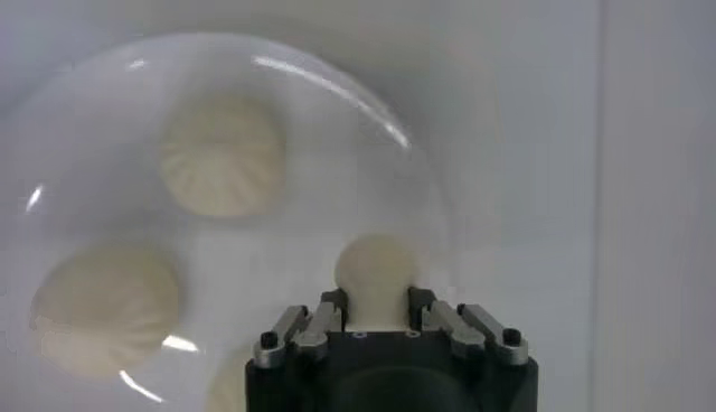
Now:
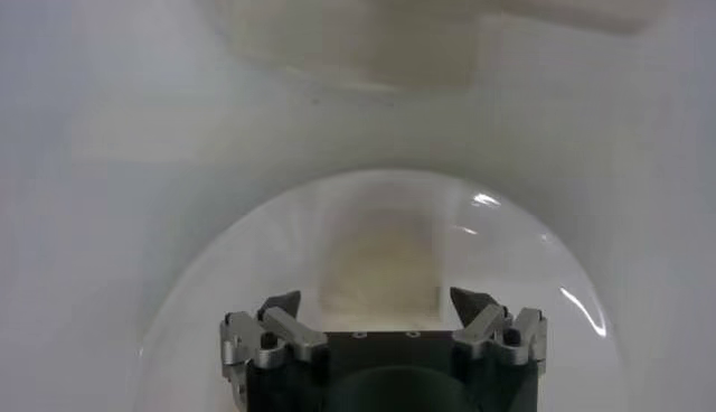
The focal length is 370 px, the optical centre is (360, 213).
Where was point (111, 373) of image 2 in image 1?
out of view
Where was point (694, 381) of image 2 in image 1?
[520, 254]
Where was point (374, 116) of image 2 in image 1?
out of view
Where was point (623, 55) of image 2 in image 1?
out of view
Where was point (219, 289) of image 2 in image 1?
[51, 141]
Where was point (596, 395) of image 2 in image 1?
[432, 260]
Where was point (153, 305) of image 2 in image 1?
out of view
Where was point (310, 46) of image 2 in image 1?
out of view
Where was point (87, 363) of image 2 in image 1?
out of view
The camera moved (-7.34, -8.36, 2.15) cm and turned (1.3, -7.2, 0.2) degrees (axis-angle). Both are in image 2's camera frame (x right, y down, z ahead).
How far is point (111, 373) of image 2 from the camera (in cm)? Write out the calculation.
Match in image 1: out of view, so can't triangulate
Depth by eye: about 23.1 cm
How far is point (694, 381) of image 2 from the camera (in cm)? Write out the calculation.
Match in image 1: (520, 254)
Lens distortion: small
Corrected for the turn = (520, 254) rotated by (-1.3, 7.2, -0.2) degrees = (579, 265)
Shift in y = 265 - 381 = -116 px
Pixels from centre = 265 - 213 = 52 px
Depth = (focal length * move down - pixels from centre * move ahead) / shift = (370 * (-8.36) - 52 * 2.15) / (-116) = (-3093.2 - 111.8) / (-116) = -3205 / (-116) = 27.6 cm
